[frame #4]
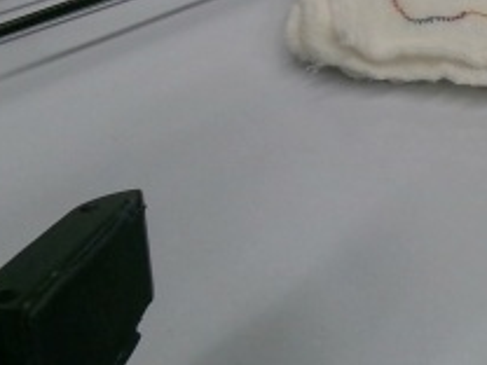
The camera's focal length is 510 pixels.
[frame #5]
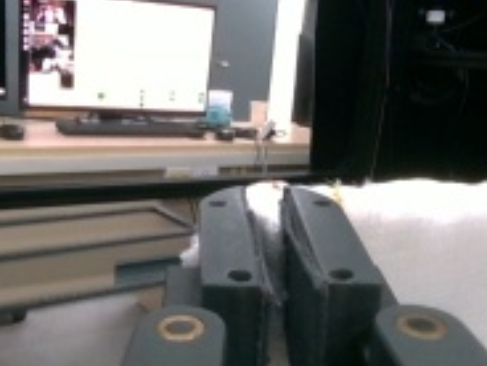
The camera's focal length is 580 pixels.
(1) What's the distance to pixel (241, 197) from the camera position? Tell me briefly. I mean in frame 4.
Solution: Depth: 174 mm.
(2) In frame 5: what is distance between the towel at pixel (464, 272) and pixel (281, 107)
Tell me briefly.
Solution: Approximately 5893 mm.
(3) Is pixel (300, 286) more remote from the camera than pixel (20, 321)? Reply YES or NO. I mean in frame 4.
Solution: YES
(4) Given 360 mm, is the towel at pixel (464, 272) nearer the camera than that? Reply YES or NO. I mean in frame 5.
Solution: YES
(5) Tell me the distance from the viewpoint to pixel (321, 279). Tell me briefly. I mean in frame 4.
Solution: Pixel (321, 279) sits about 155 mm away.
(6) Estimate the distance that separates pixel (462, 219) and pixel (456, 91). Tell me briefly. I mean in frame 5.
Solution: Best guess: 1464 mm.
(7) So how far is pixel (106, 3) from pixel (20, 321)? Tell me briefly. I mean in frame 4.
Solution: Estimated: 202 mm.
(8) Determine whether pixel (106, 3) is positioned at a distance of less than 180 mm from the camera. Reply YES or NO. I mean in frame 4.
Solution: NO
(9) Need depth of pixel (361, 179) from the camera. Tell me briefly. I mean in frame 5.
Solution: Roughly 1542 mm from the viewpoint.
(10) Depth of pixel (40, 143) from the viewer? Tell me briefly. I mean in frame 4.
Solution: 189 mm, roughly.
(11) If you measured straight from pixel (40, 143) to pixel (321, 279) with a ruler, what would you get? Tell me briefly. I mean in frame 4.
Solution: Close to 110 mm.
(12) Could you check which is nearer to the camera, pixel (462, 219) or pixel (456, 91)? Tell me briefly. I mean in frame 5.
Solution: Pixel (462, 219) is the nearer one.
